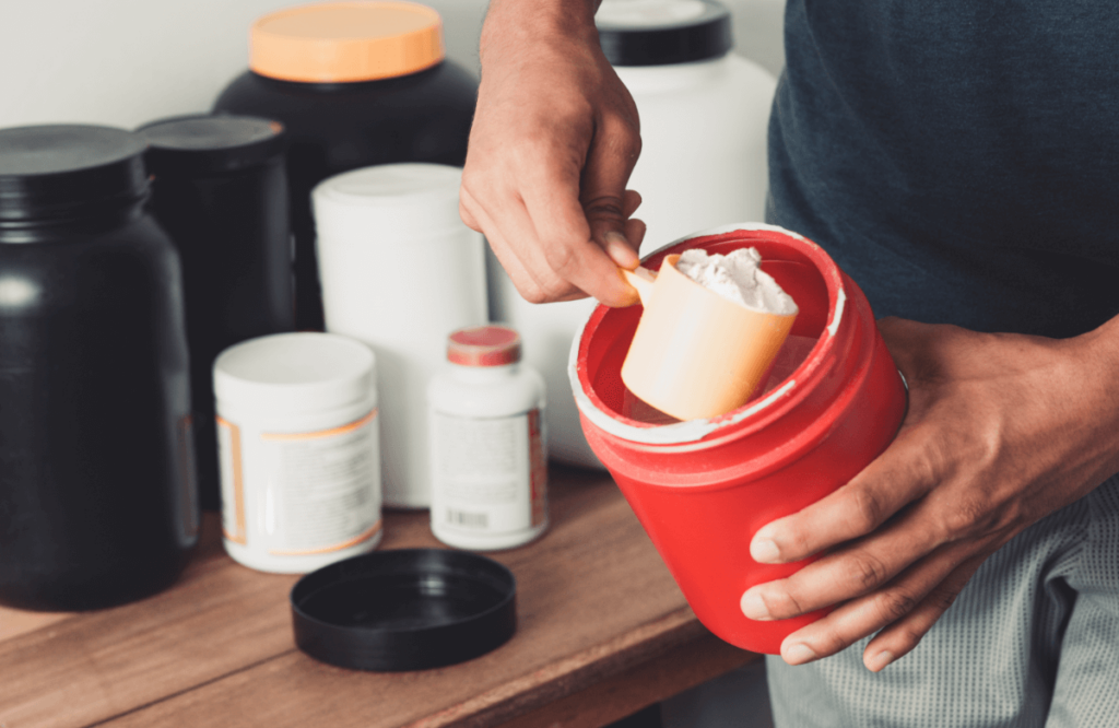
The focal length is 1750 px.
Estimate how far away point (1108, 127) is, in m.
0.79
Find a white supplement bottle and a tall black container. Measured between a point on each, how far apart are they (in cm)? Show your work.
White supplement bottle: at (401, 294), depth ≈ 100.0 cm
Tall black container: at (222, 246), depth ≈ 97.7 cm
Gap in the image plane ≈ 10.1 cm
Depth gap = 100.0 − 97.7 = 2.3 cm
Straight-line distance = √(gap in the image plane² + depth gap²) = √(10.1² + 2.3²) = 10.4 cm
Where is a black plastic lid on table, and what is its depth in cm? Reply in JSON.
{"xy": [405, 609], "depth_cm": 93.6}
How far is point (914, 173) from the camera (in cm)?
85.5
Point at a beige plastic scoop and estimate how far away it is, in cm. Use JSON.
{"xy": [696, 345], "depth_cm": 70.6}
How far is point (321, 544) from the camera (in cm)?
95.2
